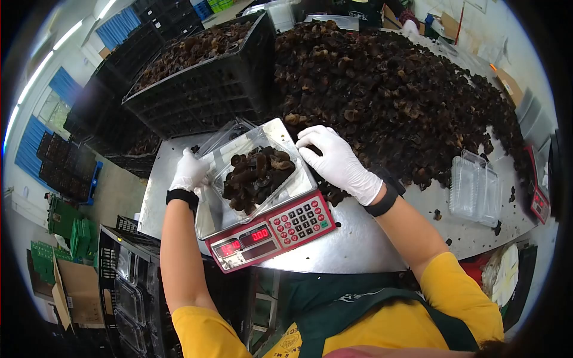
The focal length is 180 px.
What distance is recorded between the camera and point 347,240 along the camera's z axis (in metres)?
0.405

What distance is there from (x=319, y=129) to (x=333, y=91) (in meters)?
0.243

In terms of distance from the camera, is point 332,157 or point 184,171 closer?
point 332,157

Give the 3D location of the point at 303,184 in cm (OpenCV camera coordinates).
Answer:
(4.0, 1.8, 37.3)

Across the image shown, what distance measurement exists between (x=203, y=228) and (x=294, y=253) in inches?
8.99

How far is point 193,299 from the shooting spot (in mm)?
213

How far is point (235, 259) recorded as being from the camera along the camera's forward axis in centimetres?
39.8

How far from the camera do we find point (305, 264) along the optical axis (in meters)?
0.409

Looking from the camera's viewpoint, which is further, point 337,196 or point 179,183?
point 337,196

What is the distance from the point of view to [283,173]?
0.352m

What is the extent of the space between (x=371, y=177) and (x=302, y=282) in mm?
351

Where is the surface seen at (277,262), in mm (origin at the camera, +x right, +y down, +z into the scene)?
(-17, 222, 429)

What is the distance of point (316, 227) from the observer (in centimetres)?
38.9

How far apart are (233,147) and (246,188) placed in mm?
159

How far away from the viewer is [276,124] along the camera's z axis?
1.490ft

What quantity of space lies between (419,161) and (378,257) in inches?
10.91

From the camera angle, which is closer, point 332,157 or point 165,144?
point 332,157

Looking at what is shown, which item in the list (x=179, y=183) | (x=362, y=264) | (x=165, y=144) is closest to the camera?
(x=179, y=183)

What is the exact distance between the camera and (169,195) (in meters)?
0.286

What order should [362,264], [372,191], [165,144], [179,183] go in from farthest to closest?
[165,144], [362,264], [179,183], [372,191]

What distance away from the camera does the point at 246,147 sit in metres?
0.439

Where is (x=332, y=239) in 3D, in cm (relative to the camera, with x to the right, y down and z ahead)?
(11.9, 15.6, 41.7)

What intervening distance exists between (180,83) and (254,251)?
1.653ft
